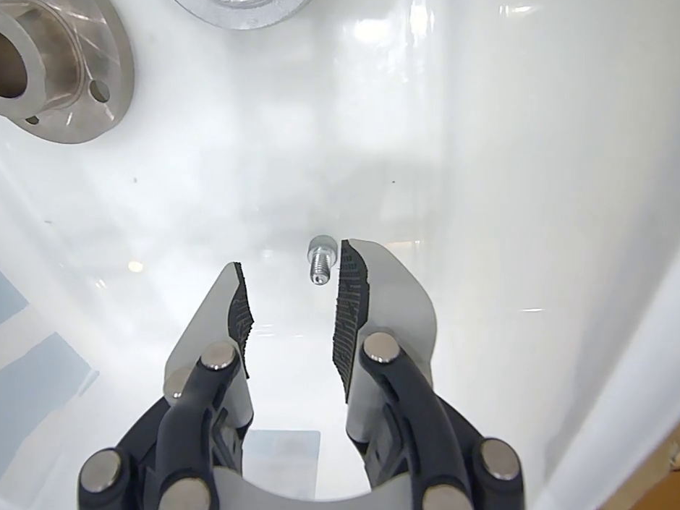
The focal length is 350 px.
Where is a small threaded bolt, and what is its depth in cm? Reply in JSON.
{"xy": [323, 248], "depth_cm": 14.7}
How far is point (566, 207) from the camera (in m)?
0.127
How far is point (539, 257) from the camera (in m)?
0.142
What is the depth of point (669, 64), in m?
0.094
